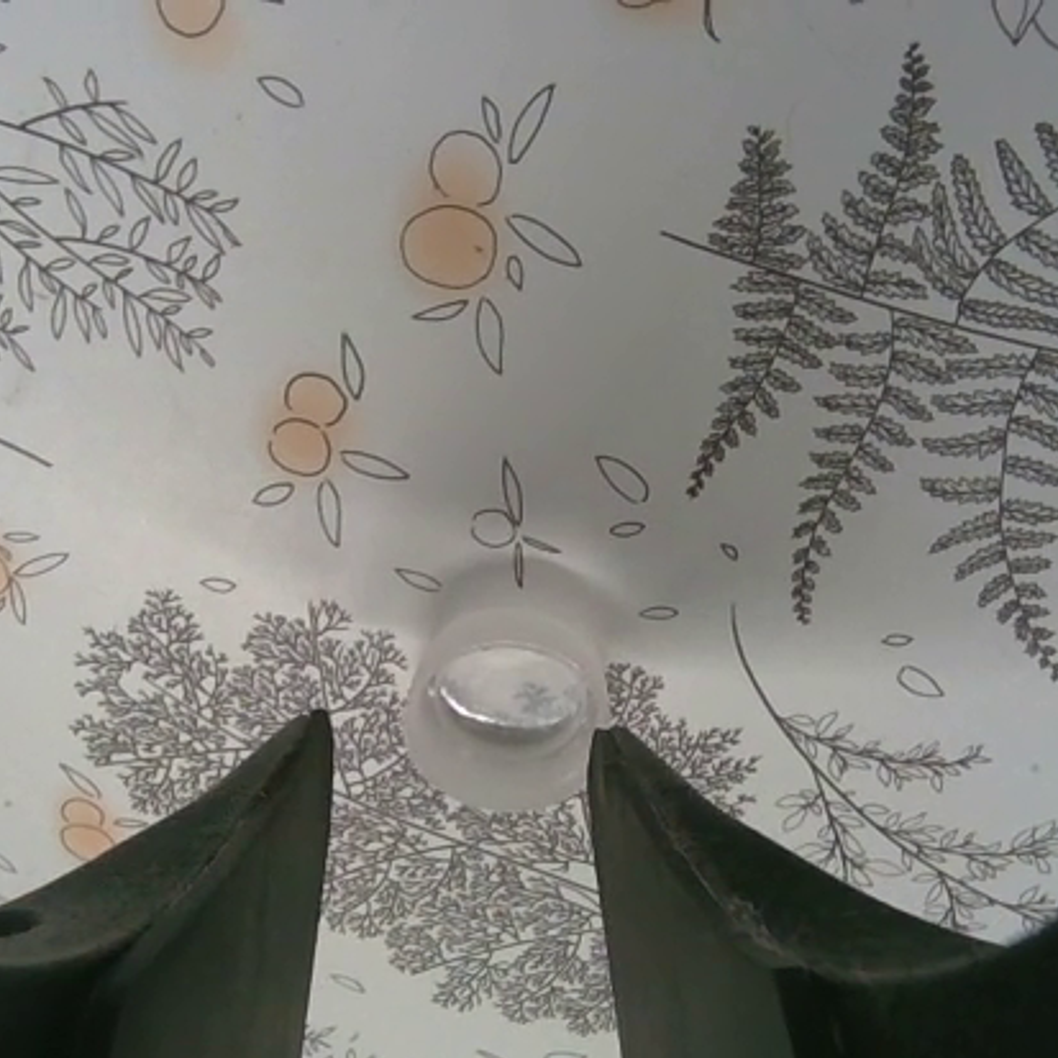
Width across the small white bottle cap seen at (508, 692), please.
0.032m.
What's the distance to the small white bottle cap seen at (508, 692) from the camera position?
0.164m.
